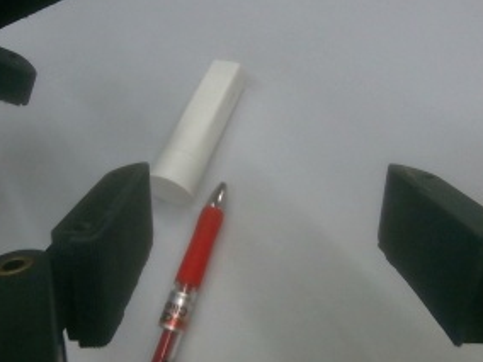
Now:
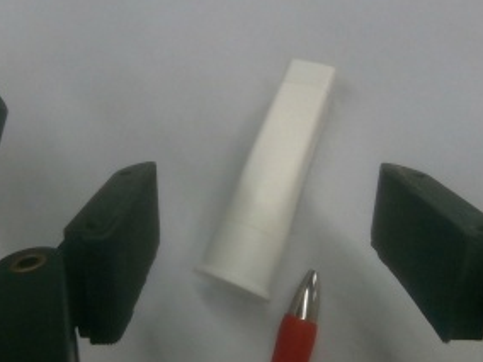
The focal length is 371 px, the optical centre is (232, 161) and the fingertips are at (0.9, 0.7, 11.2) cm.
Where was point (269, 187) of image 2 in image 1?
[193, 127]
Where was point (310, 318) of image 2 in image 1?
[218, 207]
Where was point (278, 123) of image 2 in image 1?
[201, 94]
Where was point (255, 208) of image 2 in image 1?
[184, 139]
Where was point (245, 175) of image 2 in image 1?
[179, 123]
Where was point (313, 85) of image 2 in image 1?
[225, 74]
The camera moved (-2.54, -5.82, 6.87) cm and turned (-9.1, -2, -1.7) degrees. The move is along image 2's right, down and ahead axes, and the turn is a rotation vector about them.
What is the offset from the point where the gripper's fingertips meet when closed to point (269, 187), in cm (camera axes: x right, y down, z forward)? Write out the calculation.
In image 1: (193, 127)
Lens distortion: small
Corrected for the turn = (193, 127) rotated by (9.1, 2, 1.7) degrees = (207, 65)
Parallax in y = 65 - 187 = -122 px
Pixels from centre = 65 - 161 = -96 px
Depth = (focal length * move down - pixels from centre * move ahead) / parallax = (371 * (-5.82) - (-96) * 6.87) / (-122) = (-2159.22 - (-659.52)) / (-122) = -1499.7 / (-122) = 12.3 cm
Right of the camera = (x - centre x) * depth / focal length = (269 - 232) * 12.3 / 371 = 1.2 cm
Down from the camera = (y - centre y) * depth / focal length = (187 - 161) * 12.3 / 371 = 0.9 cm
Offset = (right, down, depth) - fingertips = (1.2, 0.9, 12.3) - (0.9, 0.7, 11.2) = (0.3, 0.2, 1.1) cm
Would the fingertips close on that exact spot? maybe
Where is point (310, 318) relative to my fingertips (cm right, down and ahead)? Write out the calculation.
In image 1: (218, 207)
Lens distortion: small
Corrected for the turn = (218, 207) rotated by (9.1, 2, 1.7) degrees = (231, 148)
Parallax in y = 148 - 318 = -170 px
Pixels from centre = 148 - 161 = -13 px
Depth = (focal length * move down - pixels from centre * move ahead) / parallax = (371 * (-5.82) - (-13) * 6.87) / (-170) = (-2159.22 - (-89.31)) / (-170) = -2069.91 / (-170) = 12.2 cm
Right of the camera = (x - centre x) * depth / focal length = (310 - 232) * 12.2 / 371 = 2.6 cm
Down from the camera = (y - centre y) * depth / focal length = (318 - 161) * 12.2 / 371 = 5.2 cm
Offset = (right, down, depth) - fingertips = (2.6, 5.2, 12.2) - (0.9, 0.7, 11.2) = (1.7, 4.5, 1.0) cm
Would the fingertips close on that exact spot? no
